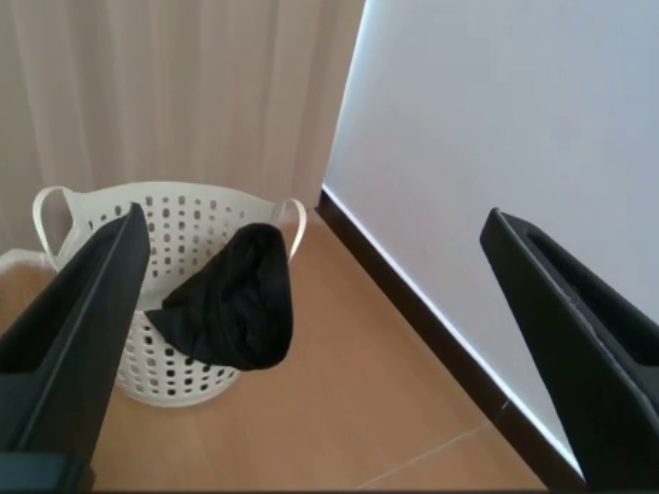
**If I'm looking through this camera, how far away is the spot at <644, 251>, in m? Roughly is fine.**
0.76

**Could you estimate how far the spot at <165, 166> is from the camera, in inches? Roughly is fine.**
45

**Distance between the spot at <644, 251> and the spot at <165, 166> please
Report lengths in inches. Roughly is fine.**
40

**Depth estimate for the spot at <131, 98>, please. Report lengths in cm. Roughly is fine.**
96

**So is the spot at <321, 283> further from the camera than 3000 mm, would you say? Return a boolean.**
False

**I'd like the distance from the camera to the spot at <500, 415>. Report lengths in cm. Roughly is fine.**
105

